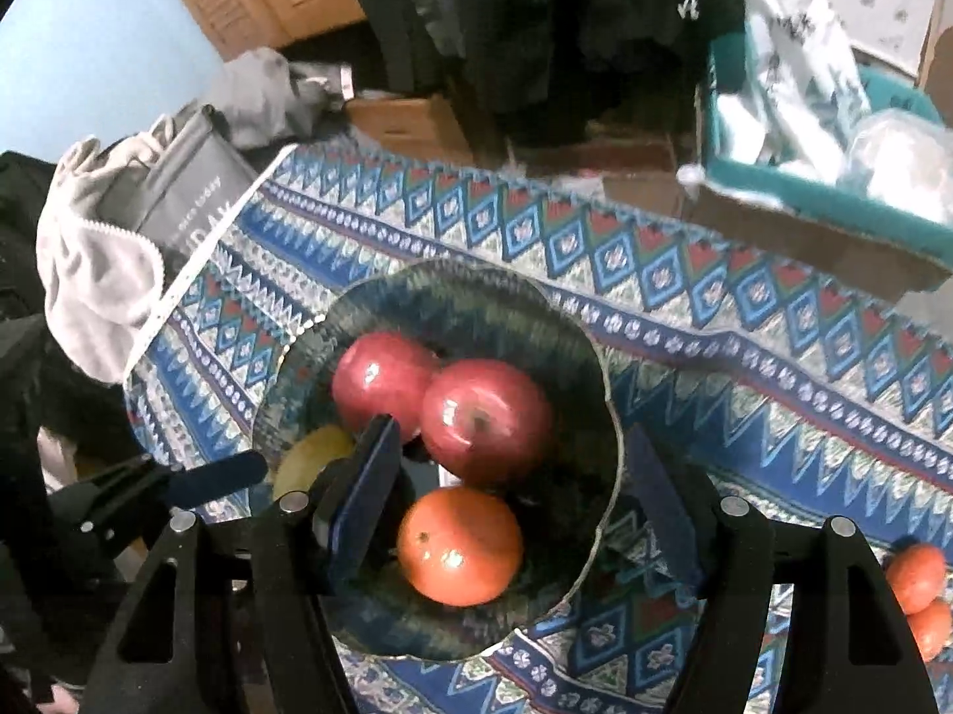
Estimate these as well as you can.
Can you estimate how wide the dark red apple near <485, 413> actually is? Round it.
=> About 7 centimetres
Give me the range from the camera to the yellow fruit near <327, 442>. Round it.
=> About 23 centimetres
